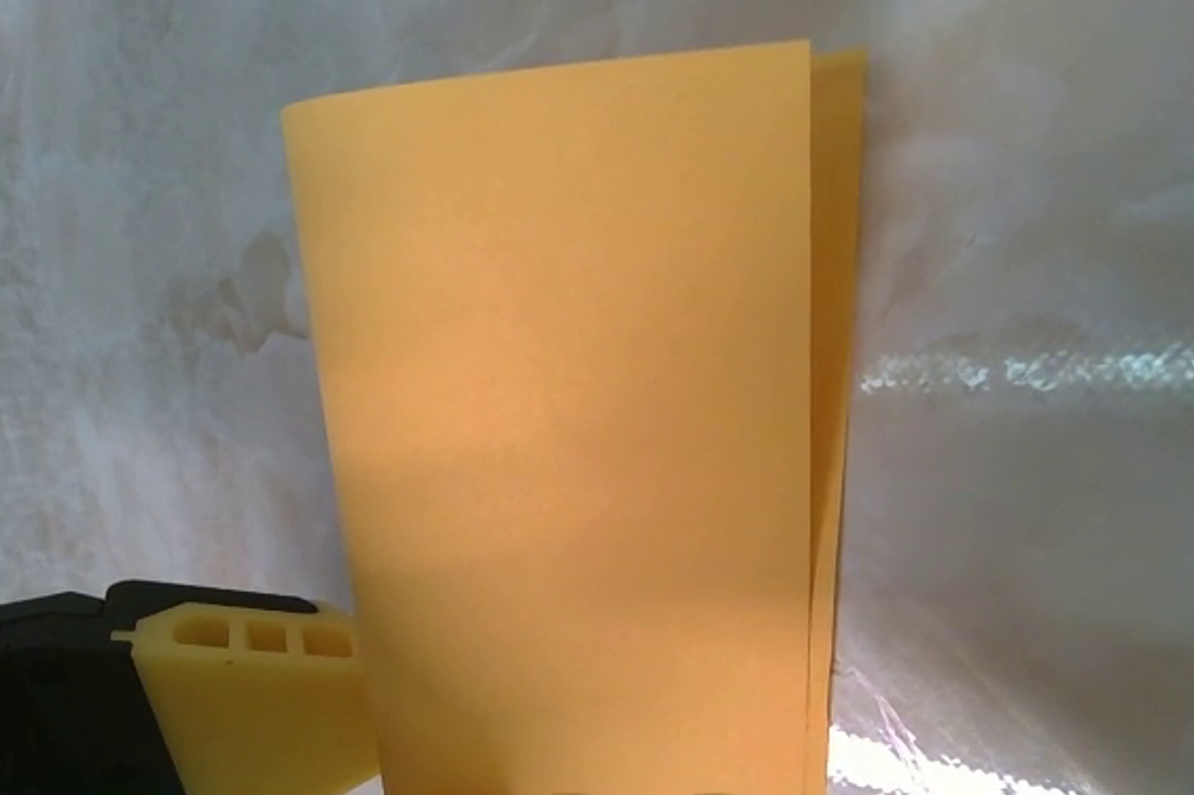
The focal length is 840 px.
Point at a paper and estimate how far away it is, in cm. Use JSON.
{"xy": [556, 259], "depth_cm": 10.2}
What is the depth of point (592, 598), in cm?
11.7
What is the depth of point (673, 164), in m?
0.096
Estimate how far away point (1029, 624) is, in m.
0.099
